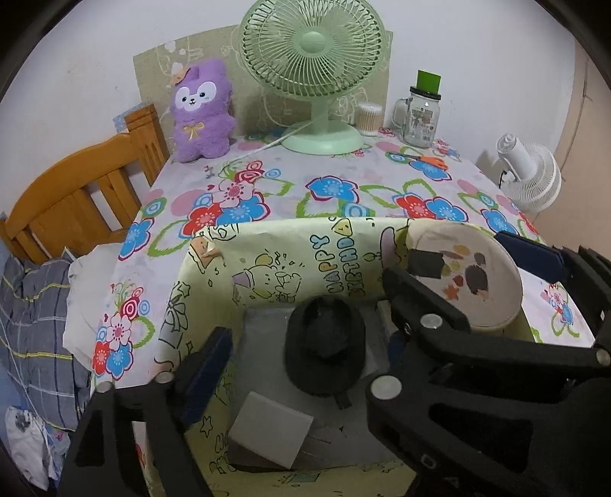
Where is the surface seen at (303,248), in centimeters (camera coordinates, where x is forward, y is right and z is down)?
(14.2, -0.3, -1.1)

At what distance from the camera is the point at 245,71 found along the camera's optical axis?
36.4 cm

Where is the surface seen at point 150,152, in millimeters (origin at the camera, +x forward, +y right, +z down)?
(404, -364, -265)

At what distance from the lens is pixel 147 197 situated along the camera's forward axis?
0.337 meters

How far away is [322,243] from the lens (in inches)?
5.50

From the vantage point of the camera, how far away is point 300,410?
147 millimetres

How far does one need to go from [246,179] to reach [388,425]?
365mm

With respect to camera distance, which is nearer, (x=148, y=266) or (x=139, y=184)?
(x=148, y=266)

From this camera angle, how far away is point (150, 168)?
434 mm

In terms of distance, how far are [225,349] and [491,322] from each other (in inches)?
4.99

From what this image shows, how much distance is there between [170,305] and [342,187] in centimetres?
28.6

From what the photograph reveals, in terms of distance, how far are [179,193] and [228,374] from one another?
31.5 centimetres

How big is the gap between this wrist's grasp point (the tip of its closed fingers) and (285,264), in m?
0.045

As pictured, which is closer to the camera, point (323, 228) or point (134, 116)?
point (323, 228)

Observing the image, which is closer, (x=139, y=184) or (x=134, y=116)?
(x=134, y=116)

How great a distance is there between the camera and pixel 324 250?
0.471 feet

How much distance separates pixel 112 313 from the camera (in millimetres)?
196

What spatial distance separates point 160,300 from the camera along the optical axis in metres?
0.211

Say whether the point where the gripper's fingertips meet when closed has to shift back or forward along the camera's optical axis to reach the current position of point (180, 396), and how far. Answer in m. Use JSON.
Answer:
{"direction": "back", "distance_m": 0.068}

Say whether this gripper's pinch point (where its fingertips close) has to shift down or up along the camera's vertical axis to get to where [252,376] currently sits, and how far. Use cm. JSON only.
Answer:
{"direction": "down", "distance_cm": 4.9}

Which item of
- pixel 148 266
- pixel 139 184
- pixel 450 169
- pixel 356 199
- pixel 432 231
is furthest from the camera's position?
pixel 139 184

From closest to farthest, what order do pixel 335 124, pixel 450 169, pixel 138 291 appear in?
pixel 138 291 → pixel 450 169 → pixel 335 124

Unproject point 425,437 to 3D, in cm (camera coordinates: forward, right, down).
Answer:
(3.8, 2.7, 3.9)

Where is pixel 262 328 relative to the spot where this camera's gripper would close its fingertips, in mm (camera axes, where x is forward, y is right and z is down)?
(54, -37, 15)

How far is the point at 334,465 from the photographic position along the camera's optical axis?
0.121 meters

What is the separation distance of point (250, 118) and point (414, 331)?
56.1 centimetres

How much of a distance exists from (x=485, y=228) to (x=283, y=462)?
0.376 meters
